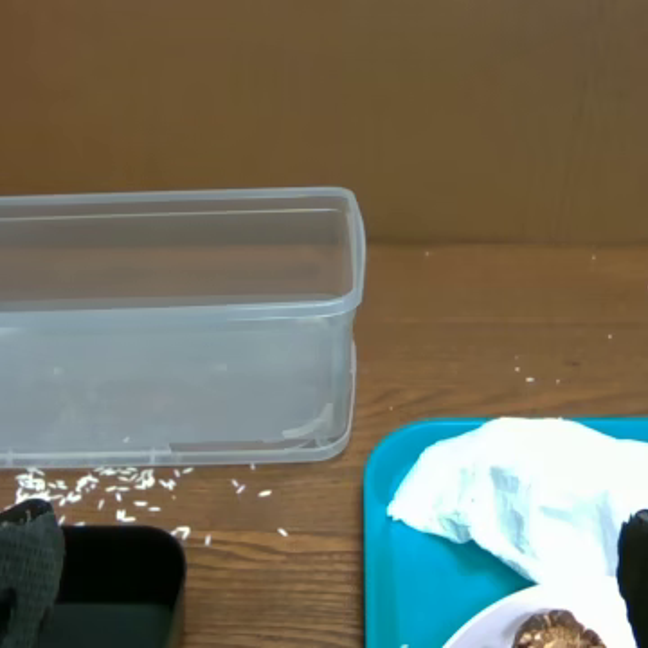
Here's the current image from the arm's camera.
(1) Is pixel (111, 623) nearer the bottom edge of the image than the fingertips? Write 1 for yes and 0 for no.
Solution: 1
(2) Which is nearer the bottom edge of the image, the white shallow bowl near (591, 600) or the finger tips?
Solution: the white shallow bowl near (591, 600)
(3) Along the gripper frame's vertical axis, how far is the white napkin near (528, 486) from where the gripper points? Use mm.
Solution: down 110
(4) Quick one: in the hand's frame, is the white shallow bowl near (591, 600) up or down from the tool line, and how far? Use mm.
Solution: down 135
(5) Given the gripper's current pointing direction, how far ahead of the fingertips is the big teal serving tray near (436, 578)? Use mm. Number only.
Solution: 119
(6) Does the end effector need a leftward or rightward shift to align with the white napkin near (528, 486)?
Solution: right
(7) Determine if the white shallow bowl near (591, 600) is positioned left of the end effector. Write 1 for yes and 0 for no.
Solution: 0
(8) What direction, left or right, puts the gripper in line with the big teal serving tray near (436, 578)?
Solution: right
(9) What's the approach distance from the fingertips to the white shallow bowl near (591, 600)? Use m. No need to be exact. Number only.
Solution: 0.09
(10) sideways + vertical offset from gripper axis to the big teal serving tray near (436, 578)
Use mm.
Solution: right 43; down 150
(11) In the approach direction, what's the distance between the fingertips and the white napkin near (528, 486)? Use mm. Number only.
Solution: 135
